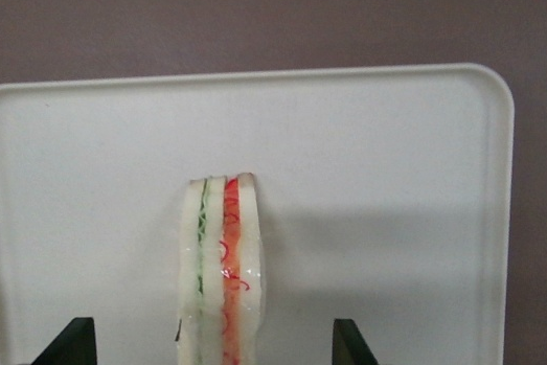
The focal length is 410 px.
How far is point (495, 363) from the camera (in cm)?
30.1
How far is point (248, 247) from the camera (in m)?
0.25
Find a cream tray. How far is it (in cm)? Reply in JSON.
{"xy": [381, 201], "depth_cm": 28.9}
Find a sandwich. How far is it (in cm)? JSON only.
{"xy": [223, 283], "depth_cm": 23.9}
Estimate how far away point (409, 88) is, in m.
0.28
